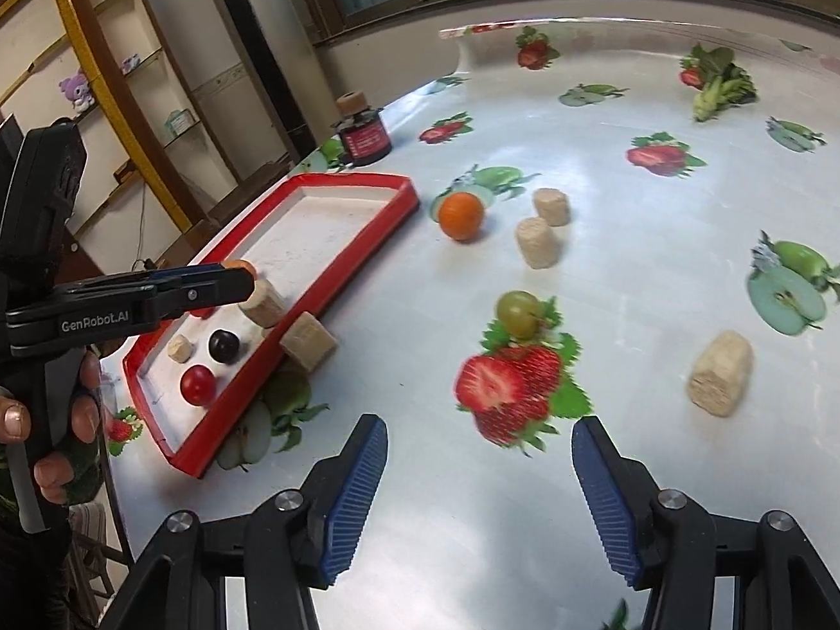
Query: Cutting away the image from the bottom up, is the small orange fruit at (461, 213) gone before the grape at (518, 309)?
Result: No.
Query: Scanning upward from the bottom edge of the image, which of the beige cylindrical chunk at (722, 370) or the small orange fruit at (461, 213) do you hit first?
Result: The beige cylindrical chunk.
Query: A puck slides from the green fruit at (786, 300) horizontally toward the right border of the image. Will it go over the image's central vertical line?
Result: No.
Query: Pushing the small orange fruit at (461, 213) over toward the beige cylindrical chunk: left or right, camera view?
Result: Right.
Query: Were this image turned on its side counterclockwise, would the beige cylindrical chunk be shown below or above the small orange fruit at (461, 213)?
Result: Above.
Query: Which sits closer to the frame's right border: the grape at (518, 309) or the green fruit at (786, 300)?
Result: The green fruit.
